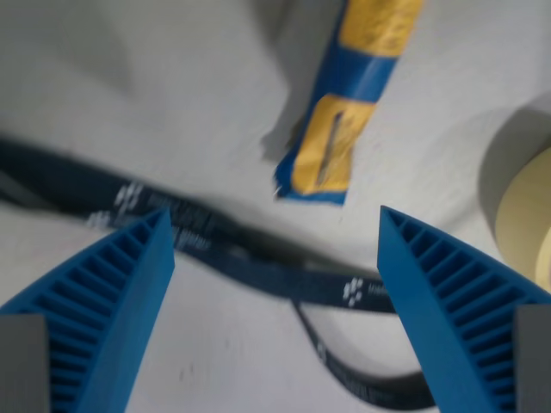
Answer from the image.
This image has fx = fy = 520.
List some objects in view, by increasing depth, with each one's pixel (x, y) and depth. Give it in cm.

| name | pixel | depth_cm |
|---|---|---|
| blue and yellow bar | [368, 38] | 22.5 |
| beige tape roll | [523, 216] | 27.1 |
| black lanyard | [32, 178] | 27.6 |

